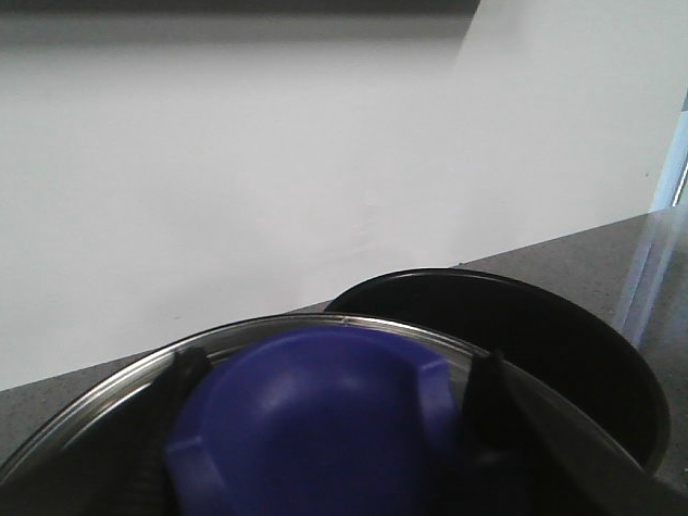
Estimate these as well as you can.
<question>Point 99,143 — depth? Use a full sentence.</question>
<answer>Measured from the camera, point 99,143 is 38.3cm away.</answer>
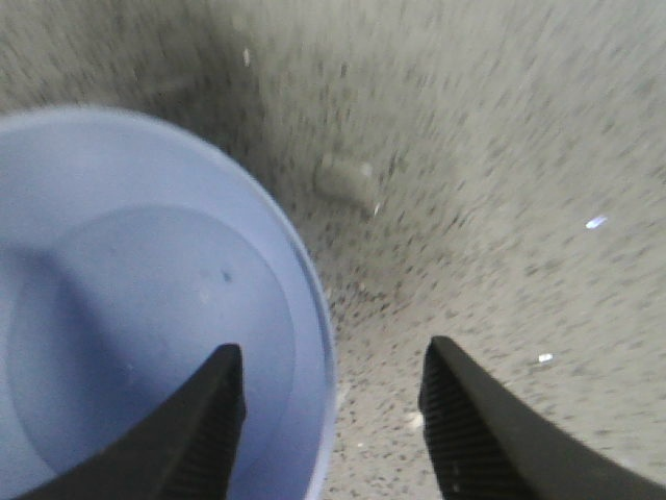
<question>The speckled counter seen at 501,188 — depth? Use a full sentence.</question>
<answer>Measured from the camera, the speckled counter seen at 501,188 is 20.3cm away.</answer>
